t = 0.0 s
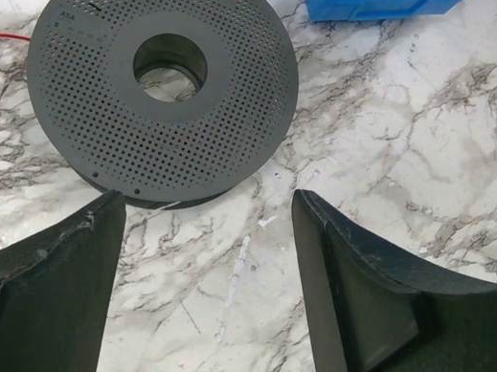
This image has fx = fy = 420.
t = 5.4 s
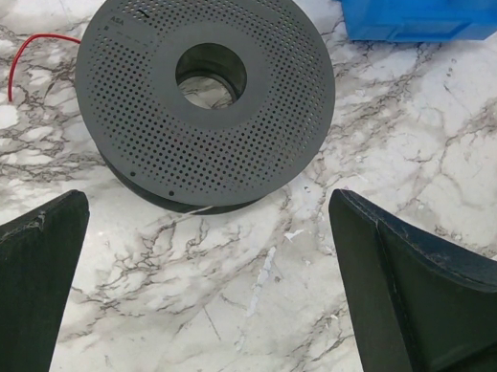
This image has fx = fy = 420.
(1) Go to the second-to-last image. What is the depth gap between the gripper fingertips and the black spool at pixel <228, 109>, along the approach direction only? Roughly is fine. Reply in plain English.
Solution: Estimated 14 centimeters.
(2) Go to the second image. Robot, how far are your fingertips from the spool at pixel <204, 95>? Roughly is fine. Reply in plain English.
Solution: Something like 24 centimeters.
